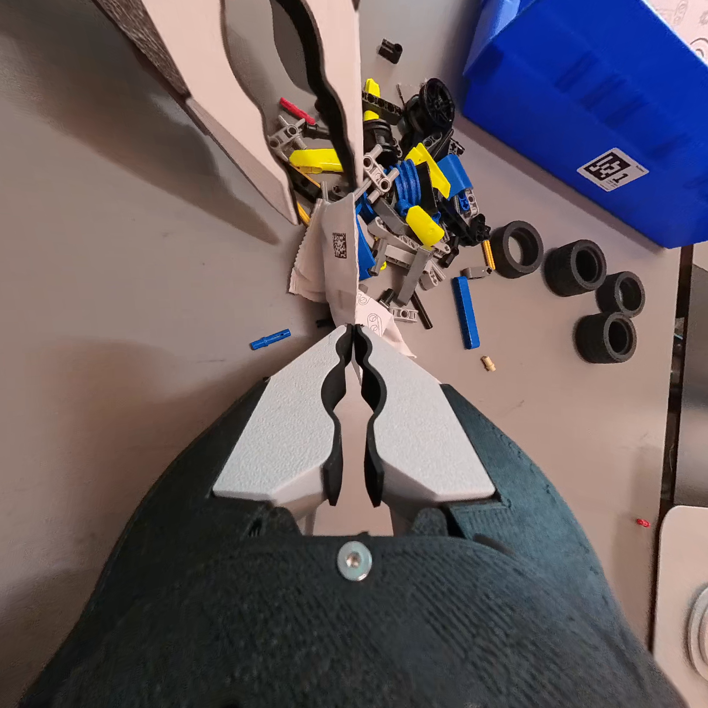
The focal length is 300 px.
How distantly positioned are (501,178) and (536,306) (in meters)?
0.11

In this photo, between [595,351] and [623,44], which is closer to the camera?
[623,44]

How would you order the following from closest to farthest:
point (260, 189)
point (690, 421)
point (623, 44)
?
point (260, 189) → point (623, 44) → point (690, 421)

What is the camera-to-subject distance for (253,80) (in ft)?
0.62

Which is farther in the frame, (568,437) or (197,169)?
(568,437)

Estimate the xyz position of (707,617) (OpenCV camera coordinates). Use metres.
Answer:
(0.332, 0.247, 0.279)

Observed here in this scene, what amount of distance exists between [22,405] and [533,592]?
0.21m

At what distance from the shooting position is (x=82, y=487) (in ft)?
0.49

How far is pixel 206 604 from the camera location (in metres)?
0.04

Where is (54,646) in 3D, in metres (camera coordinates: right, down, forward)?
(-0.145, 0.141, 0.144)

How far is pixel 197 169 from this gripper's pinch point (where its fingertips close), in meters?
0.14

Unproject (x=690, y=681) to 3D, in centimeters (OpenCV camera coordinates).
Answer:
(31.4, 30.6, 27.8)

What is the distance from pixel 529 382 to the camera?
24.5 cm

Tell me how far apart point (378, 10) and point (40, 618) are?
1.391ft

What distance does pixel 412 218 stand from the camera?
0.18 meters

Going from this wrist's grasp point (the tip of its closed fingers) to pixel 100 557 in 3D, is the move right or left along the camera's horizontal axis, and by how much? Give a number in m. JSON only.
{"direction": "left", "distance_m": 0.129}

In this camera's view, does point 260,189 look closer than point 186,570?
No

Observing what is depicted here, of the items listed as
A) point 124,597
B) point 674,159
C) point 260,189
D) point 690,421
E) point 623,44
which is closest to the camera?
point 124,597

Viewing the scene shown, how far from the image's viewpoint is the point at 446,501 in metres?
0.06

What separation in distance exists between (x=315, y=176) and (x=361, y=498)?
0.709 ft

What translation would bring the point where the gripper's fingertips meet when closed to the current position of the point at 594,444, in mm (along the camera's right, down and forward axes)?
(214, 95, 111)

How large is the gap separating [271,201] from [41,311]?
128 mm

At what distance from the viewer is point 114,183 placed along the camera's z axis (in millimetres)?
162

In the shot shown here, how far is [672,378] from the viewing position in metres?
0.31

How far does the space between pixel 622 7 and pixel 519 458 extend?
23.6 cm

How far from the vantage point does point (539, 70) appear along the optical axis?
0.624ft

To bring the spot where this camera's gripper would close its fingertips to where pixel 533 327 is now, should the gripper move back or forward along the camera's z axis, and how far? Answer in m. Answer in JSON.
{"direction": "forward", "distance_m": 0.097}
